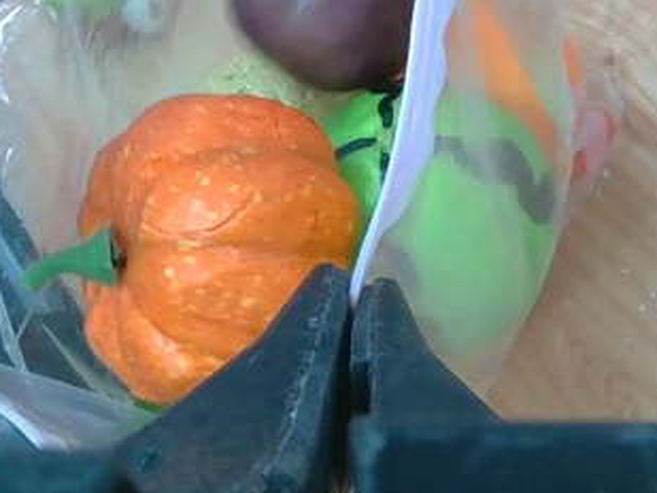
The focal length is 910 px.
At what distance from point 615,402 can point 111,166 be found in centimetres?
25.9

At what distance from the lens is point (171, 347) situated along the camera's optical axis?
0.195 meters

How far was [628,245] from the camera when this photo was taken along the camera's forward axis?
15.86 inches

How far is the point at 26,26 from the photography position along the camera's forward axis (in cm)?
23.3

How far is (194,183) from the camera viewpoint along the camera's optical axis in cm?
19.3

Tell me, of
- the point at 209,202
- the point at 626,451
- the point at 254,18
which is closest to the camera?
the point at 626,451

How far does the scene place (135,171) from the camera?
0.204 metres

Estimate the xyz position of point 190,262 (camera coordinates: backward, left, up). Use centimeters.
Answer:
(-19.1, 2.8, -0.3)

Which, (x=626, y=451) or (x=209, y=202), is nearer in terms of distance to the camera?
(x=626, y=451)

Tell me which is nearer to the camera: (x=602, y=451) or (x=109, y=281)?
(x=602, y=451)

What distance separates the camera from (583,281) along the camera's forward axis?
1.328ft

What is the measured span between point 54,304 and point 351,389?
139 millimetres

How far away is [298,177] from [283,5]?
0.059 metres

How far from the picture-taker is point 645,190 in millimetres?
407

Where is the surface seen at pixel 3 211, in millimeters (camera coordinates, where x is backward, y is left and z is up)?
(-229, 79, 9)

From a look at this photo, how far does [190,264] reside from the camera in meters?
0.191

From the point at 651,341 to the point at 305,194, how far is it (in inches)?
9.65

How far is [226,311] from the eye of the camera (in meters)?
0.191

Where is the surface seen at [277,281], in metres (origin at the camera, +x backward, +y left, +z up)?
(-0.192, 0.010, -0.007)

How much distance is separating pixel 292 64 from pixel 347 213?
0.182ft

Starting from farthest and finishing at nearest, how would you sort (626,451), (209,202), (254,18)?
1. (254,18)
2. (209,202)
3. (626,451)
